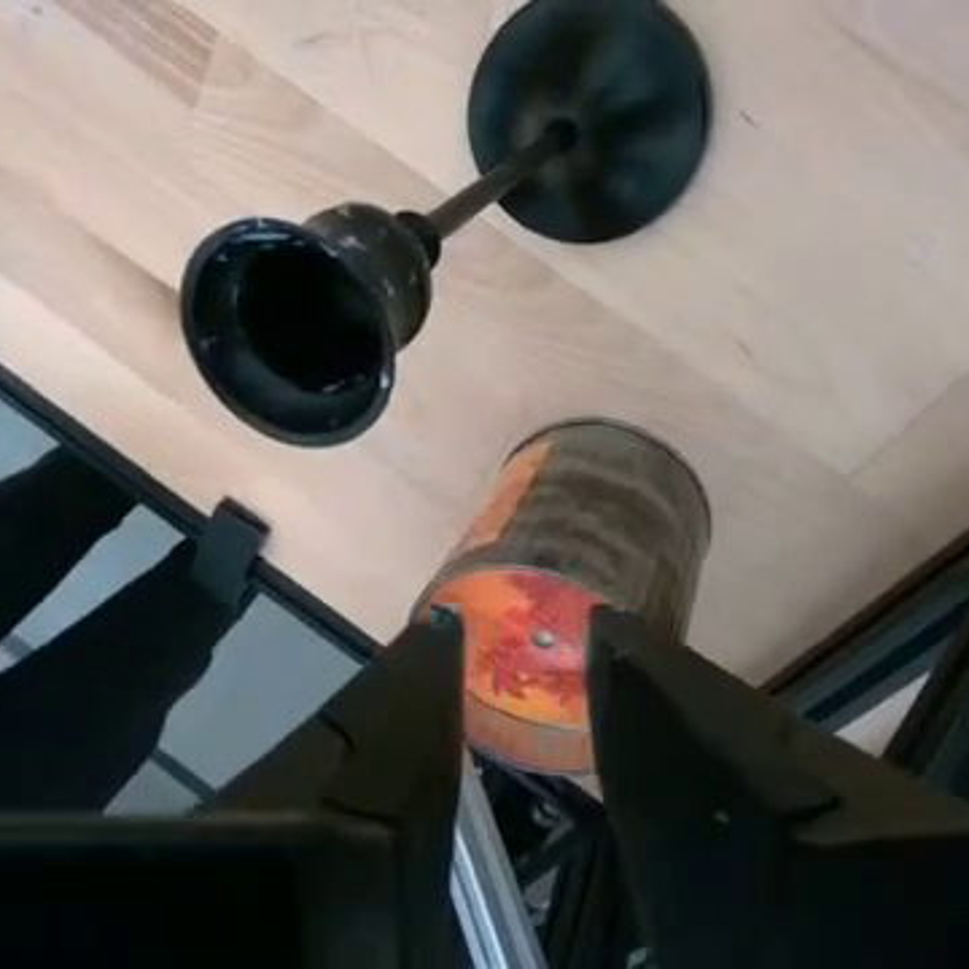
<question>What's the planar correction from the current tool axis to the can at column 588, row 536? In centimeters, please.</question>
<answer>3.1 cm to the right; 4.1 cm down</answer>
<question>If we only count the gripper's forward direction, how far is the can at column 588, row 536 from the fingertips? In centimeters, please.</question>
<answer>12.5 cm</answer>
